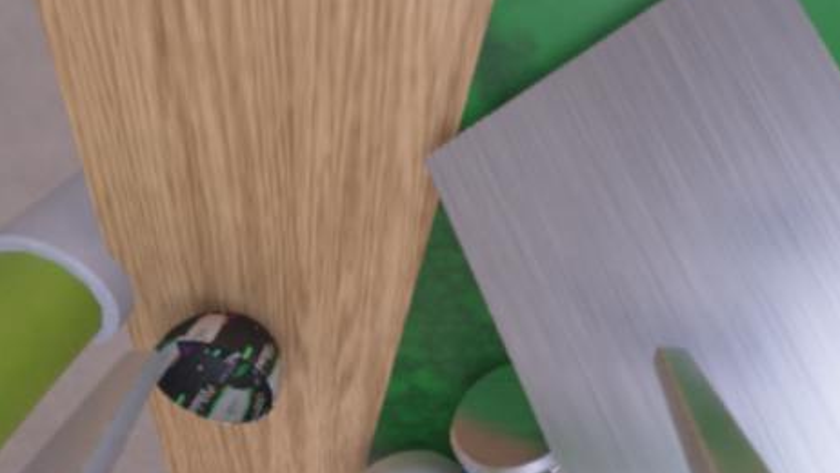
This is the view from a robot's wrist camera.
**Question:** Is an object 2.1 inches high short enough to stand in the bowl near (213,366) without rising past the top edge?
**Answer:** no

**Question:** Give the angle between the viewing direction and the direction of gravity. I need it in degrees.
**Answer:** 36°

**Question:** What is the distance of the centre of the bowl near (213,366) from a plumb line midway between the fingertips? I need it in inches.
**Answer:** 9.6 inches

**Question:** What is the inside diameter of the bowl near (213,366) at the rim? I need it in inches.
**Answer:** 3.1 inches

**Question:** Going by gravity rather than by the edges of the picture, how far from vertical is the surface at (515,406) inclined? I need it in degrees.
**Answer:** 0°

